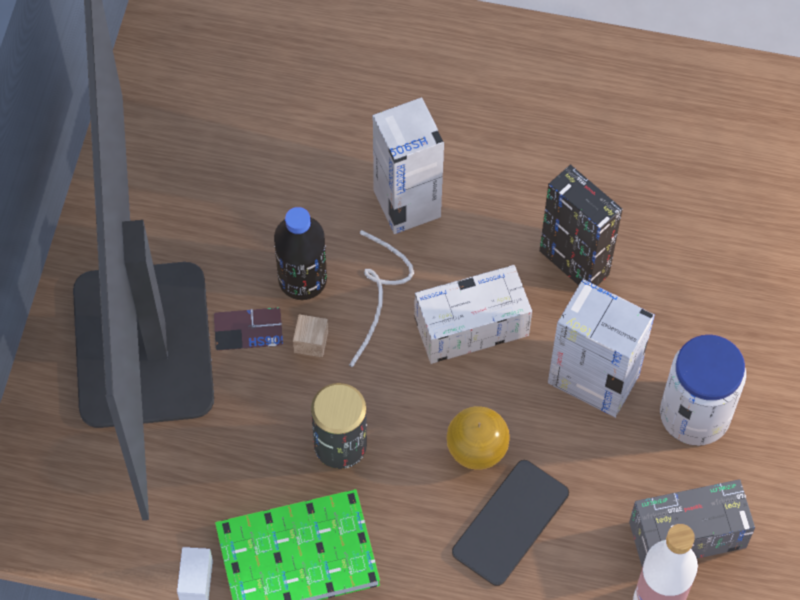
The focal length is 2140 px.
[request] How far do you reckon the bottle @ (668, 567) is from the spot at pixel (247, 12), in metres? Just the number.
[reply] 1.02
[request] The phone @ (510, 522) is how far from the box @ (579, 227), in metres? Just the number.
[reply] 0.37
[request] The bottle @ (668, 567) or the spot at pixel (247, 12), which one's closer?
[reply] bottle @ (668, 567)
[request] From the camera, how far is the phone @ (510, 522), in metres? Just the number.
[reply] 2.63
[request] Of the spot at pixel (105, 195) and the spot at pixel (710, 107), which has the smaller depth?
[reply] spot at pixel (105, 195)
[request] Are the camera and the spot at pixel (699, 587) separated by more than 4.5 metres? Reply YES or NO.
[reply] NO
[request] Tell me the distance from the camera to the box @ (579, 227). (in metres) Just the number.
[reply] 2.66
